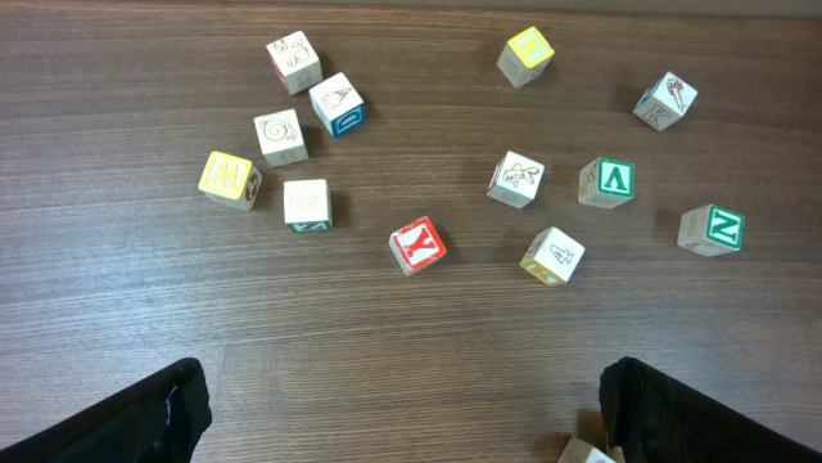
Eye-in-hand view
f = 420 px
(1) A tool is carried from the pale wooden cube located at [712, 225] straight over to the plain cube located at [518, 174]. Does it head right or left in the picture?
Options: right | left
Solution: left
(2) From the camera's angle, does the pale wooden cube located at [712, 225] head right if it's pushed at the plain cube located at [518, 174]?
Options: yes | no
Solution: no
